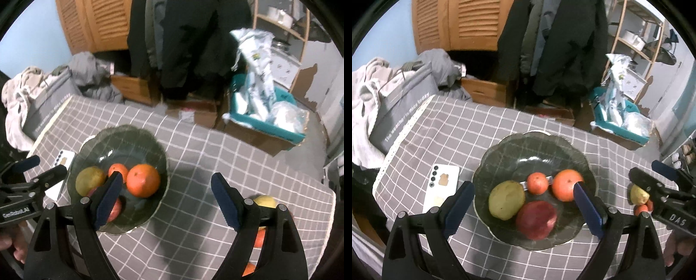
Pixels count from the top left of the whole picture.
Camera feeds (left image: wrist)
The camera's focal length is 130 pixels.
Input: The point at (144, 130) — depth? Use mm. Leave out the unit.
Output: 285
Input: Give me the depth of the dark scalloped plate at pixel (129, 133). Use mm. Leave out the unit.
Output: 299
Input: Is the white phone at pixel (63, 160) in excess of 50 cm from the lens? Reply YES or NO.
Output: NO.
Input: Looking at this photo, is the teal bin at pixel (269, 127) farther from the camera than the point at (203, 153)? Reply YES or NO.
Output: YES.
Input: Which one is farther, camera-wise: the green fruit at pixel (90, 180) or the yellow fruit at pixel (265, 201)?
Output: green fruit
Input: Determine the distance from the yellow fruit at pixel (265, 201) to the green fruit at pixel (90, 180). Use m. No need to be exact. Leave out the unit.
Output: 0.34
